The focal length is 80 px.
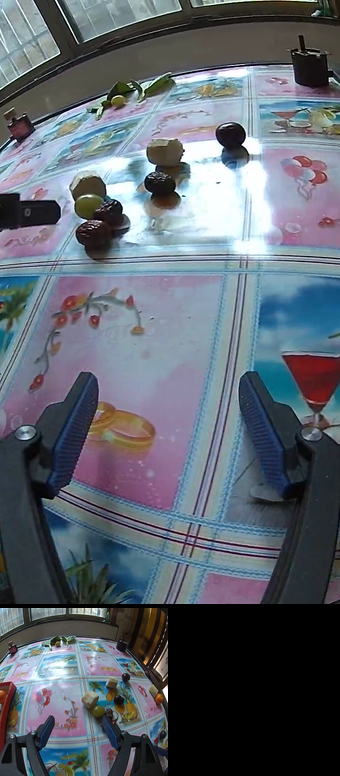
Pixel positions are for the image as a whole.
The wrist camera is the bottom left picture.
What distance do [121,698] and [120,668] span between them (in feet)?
0.50

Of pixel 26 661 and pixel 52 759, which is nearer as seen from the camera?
pixel 52 759

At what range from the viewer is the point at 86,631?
934 millimetres

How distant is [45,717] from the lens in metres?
0.14

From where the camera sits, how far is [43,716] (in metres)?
0.14

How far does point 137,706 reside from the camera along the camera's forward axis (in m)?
0.18

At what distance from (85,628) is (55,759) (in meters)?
1.32

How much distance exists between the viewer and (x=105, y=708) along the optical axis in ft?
0.56

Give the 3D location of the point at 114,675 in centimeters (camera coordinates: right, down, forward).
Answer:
(9.7, -5.3, 23.6)

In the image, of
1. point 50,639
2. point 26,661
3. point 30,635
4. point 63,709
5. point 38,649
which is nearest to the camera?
point 63,709

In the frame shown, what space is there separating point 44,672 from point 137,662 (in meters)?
0.43

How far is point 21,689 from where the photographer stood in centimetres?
17.2

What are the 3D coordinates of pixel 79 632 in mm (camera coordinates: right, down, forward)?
(-43, -884, 931)

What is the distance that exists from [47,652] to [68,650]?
0.300 feet

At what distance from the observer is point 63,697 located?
173mm

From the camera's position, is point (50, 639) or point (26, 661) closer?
point (26, 661)

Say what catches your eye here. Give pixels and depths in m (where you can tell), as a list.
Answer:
- dark pot [121,644]: 0.343 m
- small fruit [58,643]: 0.317 m
- red-rimmed white tray [9,698]
- small dark bottle [13,649]
- green fruit [98,711]: 0.144 m

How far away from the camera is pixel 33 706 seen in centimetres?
15.1
